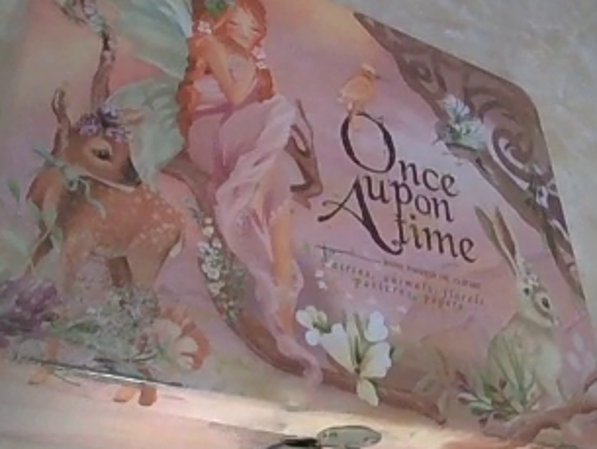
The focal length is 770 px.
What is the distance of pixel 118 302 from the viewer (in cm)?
21.2

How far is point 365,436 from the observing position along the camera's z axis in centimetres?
24.9

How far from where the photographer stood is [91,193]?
0.725ft

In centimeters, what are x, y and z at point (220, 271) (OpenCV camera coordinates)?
(-2.4, 1.4, 23.5)

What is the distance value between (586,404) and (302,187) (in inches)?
5.48

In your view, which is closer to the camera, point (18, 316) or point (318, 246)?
point (18, 316)

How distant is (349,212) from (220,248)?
2.31 inches

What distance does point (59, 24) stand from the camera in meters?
0.240

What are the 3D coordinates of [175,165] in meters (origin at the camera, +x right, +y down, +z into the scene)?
(-0.039, -0.019, 0.242)

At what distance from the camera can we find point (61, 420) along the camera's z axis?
238 millimetres

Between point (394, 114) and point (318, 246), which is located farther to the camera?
point (394, 114)

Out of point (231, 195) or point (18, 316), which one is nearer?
point (18, 316)

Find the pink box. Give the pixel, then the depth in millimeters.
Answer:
(243, 222), 249 millimeters

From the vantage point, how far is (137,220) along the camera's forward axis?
226mm

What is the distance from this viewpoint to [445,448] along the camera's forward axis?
0.880ft

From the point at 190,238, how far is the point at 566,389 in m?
0.160

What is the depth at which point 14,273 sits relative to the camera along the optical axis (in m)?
0.198

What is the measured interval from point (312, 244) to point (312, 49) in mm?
87
